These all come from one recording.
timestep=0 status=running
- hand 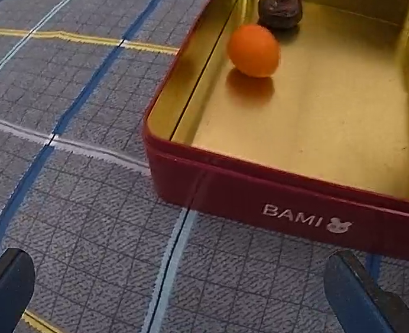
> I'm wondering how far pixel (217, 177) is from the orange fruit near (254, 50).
4.6 inches
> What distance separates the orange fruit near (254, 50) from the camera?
9.3 inches
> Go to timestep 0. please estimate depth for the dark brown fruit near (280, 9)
10.8 inches
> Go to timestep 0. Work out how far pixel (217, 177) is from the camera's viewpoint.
6.4 inches
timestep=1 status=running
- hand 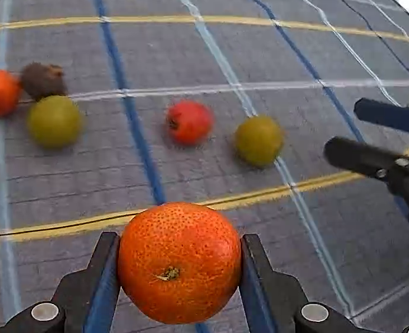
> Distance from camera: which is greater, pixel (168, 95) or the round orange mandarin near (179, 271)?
pixel (168, 95)
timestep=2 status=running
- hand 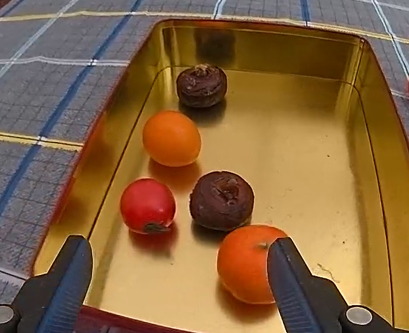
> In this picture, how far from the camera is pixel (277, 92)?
11.3 inches
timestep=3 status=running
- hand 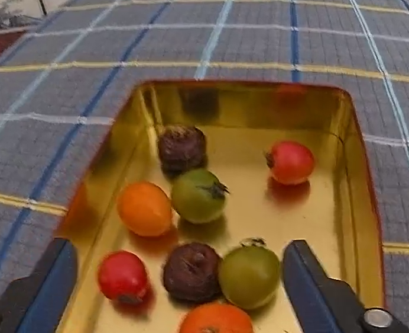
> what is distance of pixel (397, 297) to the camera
7.7 inches
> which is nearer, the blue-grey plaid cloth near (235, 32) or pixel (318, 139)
pixel (318, 139)
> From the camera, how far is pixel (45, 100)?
14.9 inches
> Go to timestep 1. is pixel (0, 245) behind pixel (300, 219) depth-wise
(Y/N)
N
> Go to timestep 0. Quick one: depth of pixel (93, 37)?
11.5 inches
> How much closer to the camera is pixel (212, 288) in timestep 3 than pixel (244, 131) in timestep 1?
2.2 inches
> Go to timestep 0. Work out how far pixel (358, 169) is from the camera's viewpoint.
8.1 inches
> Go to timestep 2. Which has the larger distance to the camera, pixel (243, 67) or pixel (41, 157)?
pixel (243, 67)
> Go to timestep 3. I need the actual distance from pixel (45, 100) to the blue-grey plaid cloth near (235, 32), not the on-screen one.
10.1 inches
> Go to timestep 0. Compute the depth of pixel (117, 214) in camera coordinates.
7.6 inches
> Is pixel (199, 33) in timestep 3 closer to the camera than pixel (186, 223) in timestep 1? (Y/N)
N
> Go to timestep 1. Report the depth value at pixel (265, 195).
10.3 inches
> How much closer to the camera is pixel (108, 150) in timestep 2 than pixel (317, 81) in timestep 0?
1.4 inches
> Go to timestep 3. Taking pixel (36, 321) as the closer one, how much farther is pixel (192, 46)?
14.2 inches
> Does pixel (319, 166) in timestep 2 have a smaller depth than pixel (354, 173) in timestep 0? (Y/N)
N
